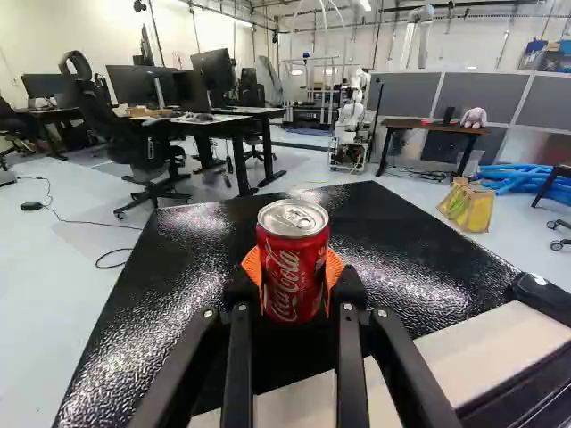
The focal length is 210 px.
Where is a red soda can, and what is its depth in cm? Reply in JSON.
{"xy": [292, 229], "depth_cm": 14.7}
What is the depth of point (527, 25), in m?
4.675
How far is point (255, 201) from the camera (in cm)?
42.7
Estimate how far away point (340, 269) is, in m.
0.163
